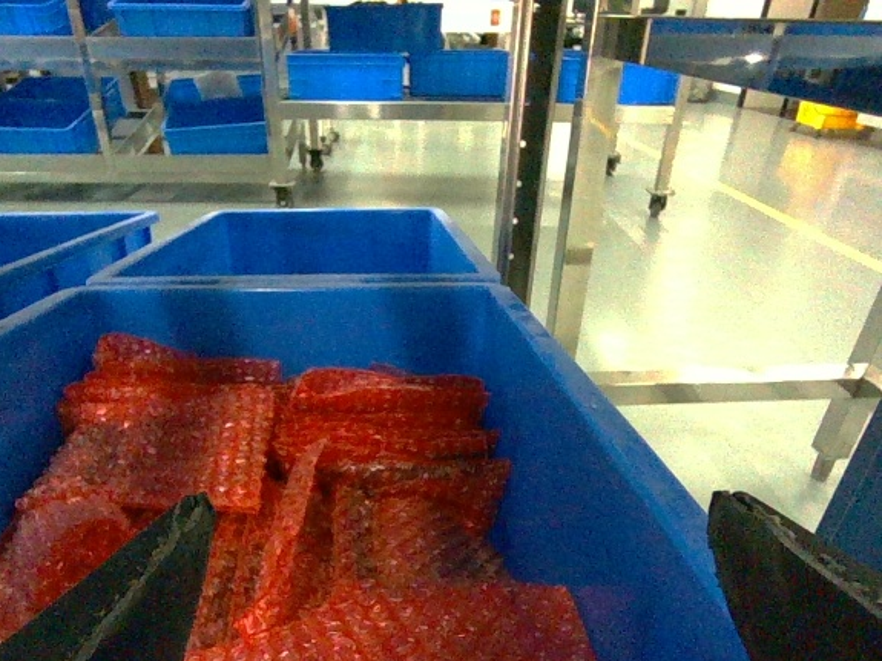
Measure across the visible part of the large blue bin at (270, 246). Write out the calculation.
Real size: about 34.8 cm
Endpoints: (143, 248), (474, 244)
Size in the image = sqrt((474 - 143)^2 + (248 - 244)^2) = 331 px
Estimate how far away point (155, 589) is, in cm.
7.9
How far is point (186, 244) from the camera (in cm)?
72.8
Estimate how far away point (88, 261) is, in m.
0.697
